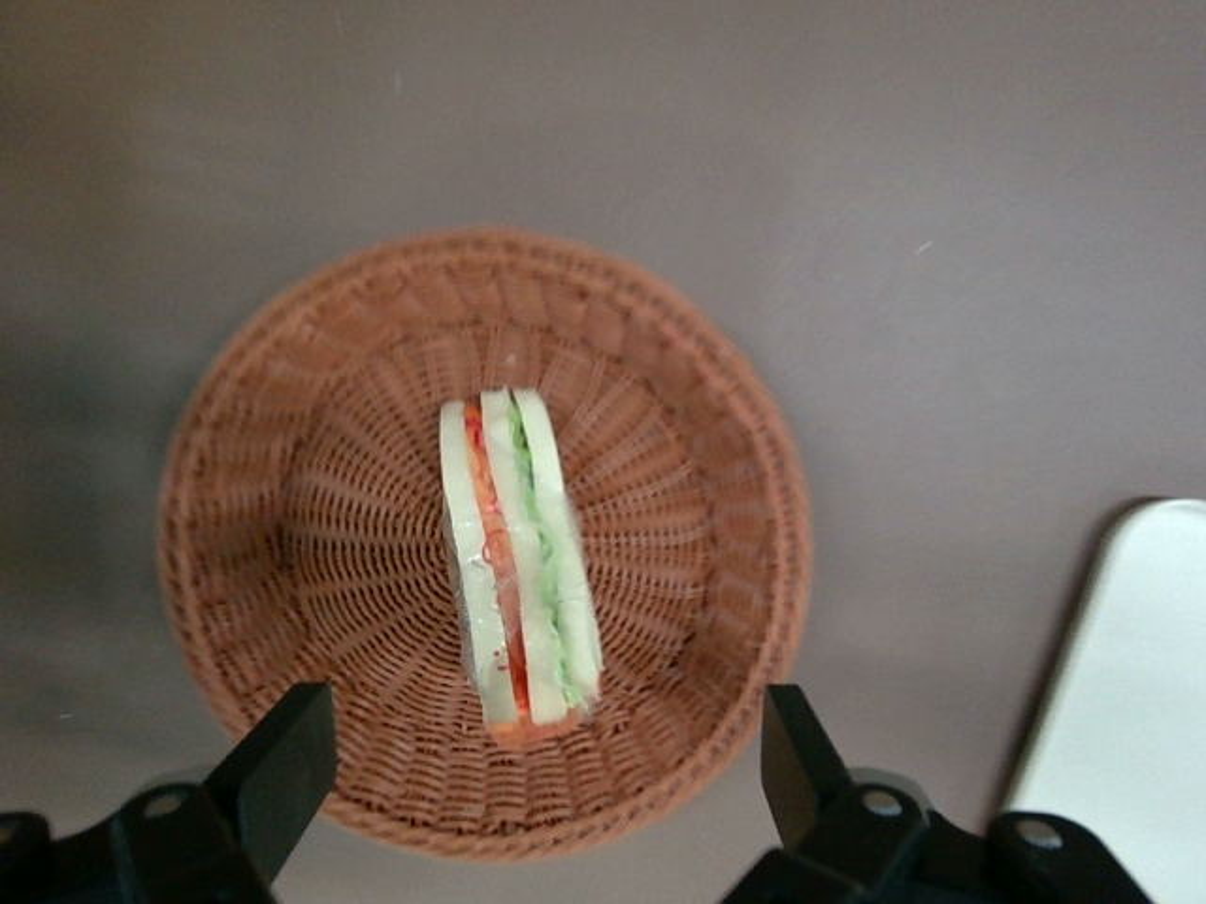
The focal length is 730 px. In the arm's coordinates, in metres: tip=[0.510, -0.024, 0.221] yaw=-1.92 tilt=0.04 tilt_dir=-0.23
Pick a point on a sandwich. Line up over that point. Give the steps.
Sandwich: at (519, 562)
Spot straight below the gripper: (578, 550)
Offset right in the image ~ -0.023 m
Offset up in the image ~ -0.002 m
Image right, in the arm's axes = (cos(yaw), sin(yaw)) = (cos(-1.92), sin(-1.92)) = (-0.342, -0.940)
Image up, in the arm's axes = (-sin(yaw), cos(yaw)) = (0.940, -0.342)
Move = offset right * image right + offset up * image up = -0.023 * (-0.342, -0.940) + (-0.002) * (0.940, -0.342) = (0.006, 0.022) m
Goal = tip + move = (0.510, -0.024) + (0.006, 0.022) = (0.516, -0.002) m
Distance to move = sqrt(0.006**2 + 0.022**2) = 0.023 m
Already lined up (within 0.02 m)? 0.023 >= 0.02, so no
